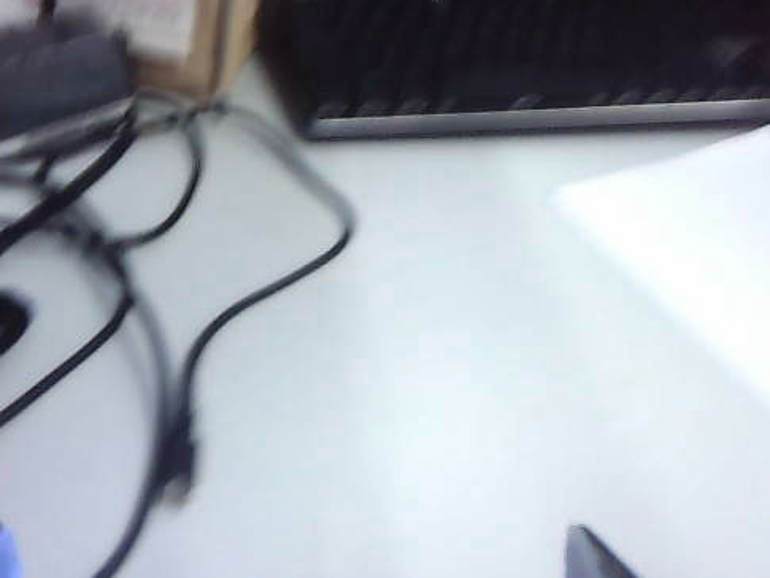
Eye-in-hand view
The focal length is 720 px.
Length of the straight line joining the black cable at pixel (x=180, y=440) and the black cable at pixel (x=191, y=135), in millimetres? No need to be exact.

183 mm.

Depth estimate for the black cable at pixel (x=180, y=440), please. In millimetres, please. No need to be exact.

245 mm.

